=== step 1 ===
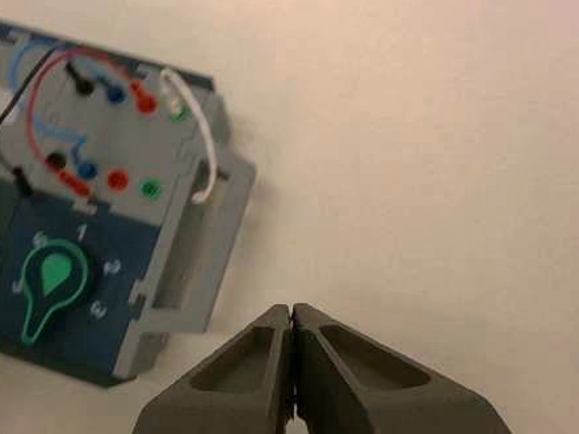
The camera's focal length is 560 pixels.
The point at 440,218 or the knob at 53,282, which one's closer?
knob at 53,282
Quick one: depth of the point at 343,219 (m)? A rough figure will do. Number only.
0.45
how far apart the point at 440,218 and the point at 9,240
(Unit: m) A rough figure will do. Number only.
0.32
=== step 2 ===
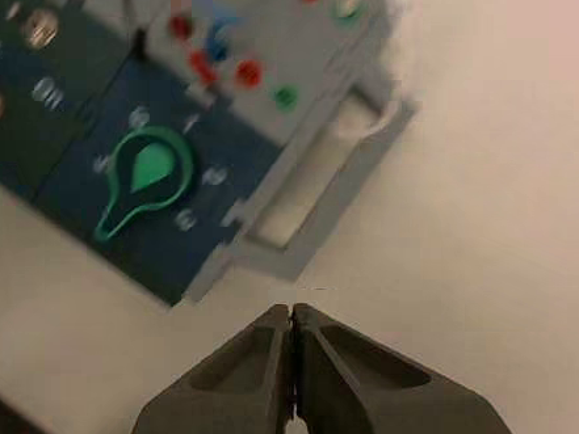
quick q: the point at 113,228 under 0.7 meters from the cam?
yes
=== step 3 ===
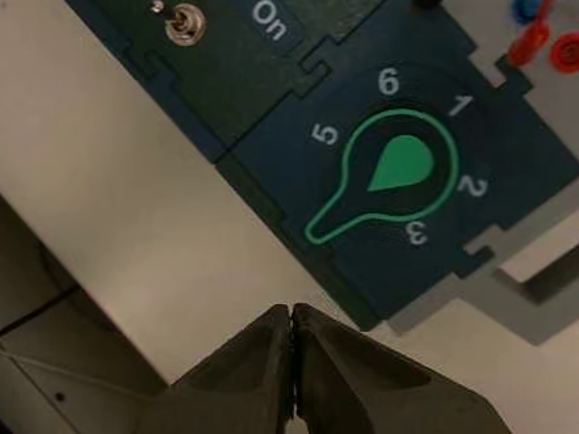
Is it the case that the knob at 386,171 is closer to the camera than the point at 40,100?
yes
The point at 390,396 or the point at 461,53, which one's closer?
point at 390,396
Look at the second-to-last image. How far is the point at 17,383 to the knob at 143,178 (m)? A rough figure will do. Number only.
0.22
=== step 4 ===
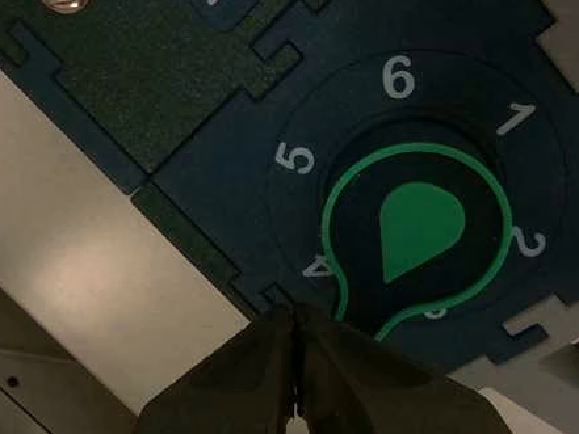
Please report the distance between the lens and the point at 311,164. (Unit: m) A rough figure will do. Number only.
0.15
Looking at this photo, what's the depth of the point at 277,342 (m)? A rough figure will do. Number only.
0.11
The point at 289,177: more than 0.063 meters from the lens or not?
yes
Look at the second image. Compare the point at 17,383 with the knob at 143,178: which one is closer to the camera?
knob at 143,178
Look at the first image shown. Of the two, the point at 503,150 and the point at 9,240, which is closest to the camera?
point at 9,240
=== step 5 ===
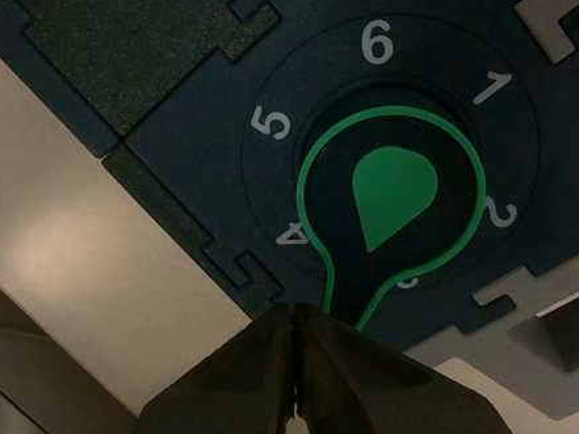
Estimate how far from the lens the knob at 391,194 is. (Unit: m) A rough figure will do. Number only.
0.13
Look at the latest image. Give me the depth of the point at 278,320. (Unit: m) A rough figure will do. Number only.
0.12
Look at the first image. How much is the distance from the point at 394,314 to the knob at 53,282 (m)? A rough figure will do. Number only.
0.25
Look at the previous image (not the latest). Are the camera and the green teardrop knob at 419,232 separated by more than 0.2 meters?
no
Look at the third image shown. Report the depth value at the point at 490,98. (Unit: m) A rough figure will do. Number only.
0.22
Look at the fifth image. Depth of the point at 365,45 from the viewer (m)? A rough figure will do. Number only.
0.13
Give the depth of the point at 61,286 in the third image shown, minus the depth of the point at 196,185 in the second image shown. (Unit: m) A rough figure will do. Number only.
0.28
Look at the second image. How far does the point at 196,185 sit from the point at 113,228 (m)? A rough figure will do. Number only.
0.05
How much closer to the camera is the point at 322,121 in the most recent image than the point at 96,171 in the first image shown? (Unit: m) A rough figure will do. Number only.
0.24
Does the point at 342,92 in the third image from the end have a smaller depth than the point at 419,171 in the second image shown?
yes
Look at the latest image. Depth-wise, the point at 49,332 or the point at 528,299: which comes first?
point at 528,299
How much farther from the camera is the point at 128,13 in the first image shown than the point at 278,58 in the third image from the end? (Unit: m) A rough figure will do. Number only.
0.26
